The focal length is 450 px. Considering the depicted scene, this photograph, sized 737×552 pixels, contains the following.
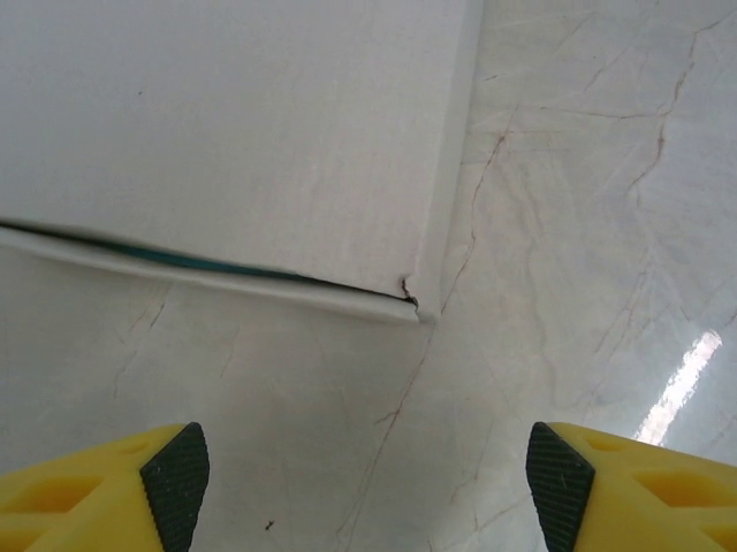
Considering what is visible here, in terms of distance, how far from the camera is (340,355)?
139mm

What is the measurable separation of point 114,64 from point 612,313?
7.32 inches

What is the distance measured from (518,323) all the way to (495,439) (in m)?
0.036

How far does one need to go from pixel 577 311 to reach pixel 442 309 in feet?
0.138

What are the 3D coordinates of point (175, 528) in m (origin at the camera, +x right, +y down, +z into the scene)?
(-0.033, 0.044, 0.079)

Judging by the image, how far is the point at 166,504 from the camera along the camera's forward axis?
0.249 feet

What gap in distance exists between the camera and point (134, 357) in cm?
13.9

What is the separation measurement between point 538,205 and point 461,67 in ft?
0.183

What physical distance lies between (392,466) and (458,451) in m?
0.020

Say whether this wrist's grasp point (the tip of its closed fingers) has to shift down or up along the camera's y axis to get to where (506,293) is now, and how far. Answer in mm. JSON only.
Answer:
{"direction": "up", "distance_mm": 30}

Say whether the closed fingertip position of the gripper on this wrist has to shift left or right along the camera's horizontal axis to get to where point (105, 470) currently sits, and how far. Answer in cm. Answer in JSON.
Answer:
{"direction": "left", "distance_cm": 4.1}

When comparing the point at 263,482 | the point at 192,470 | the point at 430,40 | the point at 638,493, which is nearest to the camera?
the point at 638,493

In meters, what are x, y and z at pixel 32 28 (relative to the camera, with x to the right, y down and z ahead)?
(-0.118, -0.090, 0.161)

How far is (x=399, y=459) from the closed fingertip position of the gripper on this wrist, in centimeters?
4.5

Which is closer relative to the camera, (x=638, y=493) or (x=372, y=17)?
(x=638, y=493)

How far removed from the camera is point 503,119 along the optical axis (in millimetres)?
153

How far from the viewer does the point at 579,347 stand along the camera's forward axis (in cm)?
13.9

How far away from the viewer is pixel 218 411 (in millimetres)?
136

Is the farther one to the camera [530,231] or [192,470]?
[530,231]

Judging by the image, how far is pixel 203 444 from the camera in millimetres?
91

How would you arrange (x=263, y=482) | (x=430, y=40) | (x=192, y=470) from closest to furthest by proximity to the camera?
(x=192, y=470)
(x=263, y=482)
(x=430, y=40)

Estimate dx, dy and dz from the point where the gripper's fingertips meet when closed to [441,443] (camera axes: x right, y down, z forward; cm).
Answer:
(2.3, 1.4, 4.1)

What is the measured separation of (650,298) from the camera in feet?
0.463

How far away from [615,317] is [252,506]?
12.4 centimetres

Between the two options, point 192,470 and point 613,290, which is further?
point 613,290

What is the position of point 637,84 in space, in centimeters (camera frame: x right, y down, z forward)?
(9.6, -6.7, 15.5)

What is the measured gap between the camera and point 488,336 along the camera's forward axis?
0.139 m
